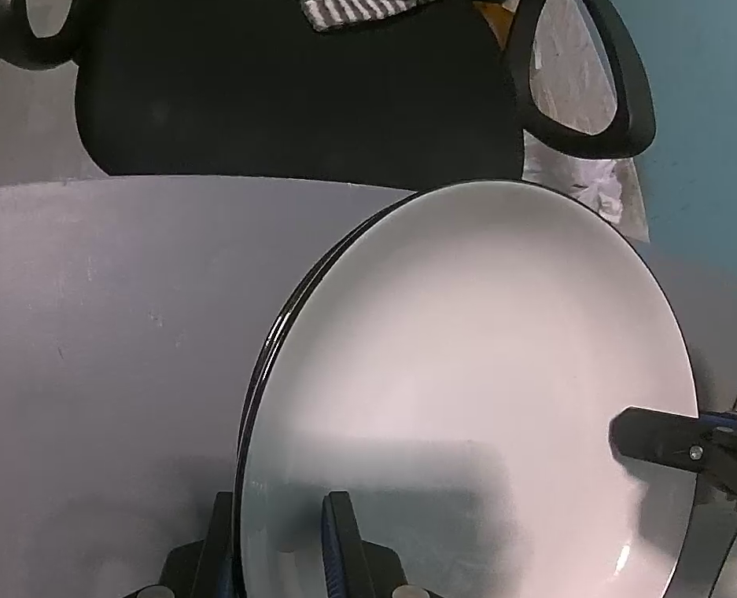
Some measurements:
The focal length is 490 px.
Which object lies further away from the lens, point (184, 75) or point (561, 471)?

Of point (184, 75) and point (561, 471), the camera is farther from point (184, 75).

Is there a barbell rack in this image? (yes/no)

no

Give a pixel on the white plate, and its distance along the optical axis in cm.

(478, 401), 14.4 centimeters

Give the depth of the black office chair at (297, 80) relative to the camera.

From the lens, the black office chair at (297, 80) is about 43.0 centimeters away.

